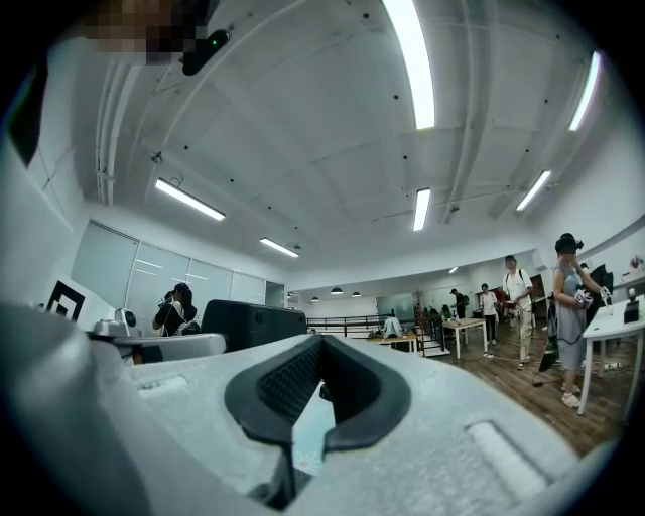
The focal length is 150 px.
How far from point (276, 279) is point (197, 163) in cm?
373.3

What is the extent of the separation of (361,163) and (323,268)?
321.3 centimetres

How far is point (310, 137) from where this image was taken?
6.301 feet

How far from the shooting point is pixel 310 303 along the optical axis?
6.139m

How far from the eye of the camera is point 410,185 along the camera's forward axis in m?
2.709

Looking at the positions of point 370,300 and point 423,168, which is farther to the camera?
point 370,300

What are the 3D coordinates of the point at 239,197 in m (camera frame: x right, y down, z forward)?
(-1.817, -1.321, 2.855)

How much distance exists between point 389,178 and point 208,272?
427.5cm

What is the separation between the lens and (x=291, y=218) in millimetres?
3737

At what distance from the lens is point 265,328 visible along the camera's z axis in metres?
0.154

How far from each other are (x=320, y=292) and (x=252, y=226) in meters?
3.468

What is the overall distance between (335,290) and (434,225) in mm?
3874

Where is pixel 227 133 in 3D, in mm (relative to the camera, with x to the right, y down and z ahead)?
(-1471, -1894, 1667)

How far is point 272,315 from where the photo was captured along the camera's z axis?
168 millimetres

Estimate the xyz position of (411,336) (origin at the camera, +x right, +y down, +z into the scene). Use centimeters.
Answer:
(166.0, 147.5, 250.5)

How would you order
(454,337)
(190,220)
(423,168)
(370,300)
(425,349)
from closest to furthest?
(423,168)
(190,220)
(425,349)
(454,337)
(370,300)

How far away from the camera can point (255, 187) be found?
2755 mm

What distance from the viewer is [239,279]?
3570mm

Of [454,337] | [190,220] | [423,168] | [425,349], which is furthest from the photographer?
[454,337]

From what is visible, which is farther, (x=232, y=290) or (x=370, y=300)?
(x=370, y=300)

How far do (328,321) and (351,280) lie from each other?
2.306 meters

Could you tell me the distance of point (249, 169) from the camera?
2.348 m

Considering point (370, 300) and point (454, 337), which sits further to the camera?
point (370, 300)
